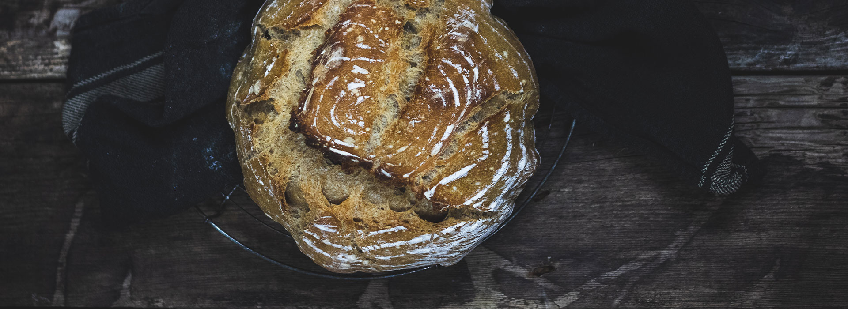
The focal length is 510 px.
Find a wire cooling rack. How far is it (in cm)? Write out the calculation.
Location: (253, 214)
Edges: (232, 241), (562, 156)
Span in the image = √((562 − 232)² + (241 − 156)²) = 341 px
True span ≈ 26.0 cm
Depth = focal length × true span / span in the image = 510 × 26.0 / 341 = 38.9 cm
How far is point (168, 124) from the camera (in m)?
0.349
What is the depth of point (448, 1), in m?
0.281
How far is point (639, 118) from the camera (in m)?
0.335
